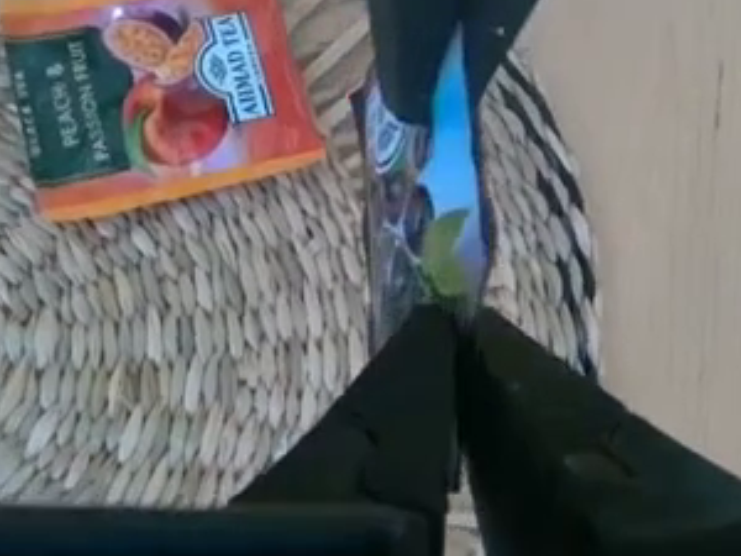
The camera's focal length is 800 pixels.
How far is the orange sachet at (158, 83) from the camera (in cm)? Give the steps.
Real span ≈ 7.4 cm
Opposite edges: (20, 113), (291, 55)
Apparent span = √((291 − 20)² + (113 − 55)²) = 277 px
Depth = focal length × real span ÷ apparent span = 800 × 7.4 ÷ 277 = 21.4 cm
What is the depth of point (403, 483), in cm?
6.2
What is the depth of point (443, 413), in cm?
7.7
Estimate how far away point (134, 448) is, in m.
0.20
